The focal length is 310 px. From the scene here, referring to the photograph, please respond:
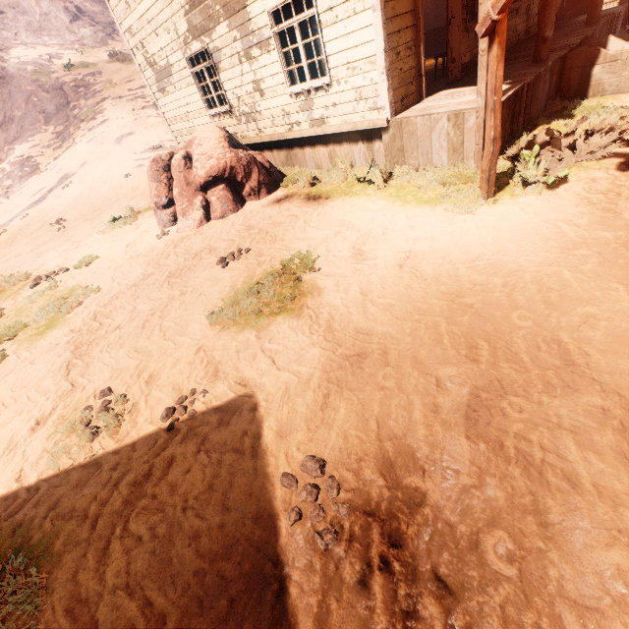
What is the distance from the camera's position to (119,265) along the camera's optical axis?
714 centimetres

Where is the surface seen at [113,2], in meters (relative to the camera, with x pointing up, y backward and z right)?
(9.87, -9.95, -6.36)

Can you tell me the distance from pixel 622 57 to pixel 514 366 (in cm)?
921

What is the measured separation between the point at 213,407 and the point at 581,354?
3.29 metres

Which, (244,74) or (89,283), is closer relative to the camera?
(89,283)

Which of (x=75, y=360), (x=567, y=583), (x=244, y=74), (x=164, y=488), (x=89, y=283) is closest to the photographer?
(x=567, y=583)

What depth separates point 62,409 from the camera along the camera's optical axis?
149 inches

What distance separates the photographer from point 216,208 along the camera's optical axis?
25.4 ft

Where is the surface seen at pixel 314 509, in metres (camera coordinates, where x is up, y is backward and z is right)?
(-1.34, -2.17, 0.00)

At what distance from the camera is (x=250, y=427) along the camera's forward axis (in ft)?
9.39

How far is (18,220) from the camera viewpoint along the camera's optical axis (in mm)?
15078

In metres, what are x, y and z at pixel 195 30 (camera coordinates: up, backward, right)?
(7.56, -8.38, -3.18)

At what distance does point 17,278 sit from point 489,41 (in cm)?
1121

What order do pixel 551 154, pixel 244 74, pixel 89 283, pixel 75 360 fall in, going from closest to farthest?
pixel 75 360
pixel 551 154
pixel 89 283
pixel 244 74

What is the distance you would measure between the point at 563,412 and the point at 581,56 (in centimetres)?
862

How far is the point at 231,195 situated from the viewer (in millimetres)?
7785

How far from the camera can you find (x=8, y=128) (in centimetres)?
2480

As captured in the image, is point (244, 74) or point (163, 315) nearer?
point (163, 315)

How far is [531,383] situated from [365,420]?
4.37 feet

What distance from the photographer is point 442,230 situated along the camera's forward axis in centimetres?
450

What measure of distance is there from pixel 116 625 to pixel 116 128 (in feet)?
82.0

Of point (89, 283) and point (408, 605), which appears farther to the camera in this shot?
point (89, 283)

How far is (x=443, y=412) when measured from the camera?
2.49m
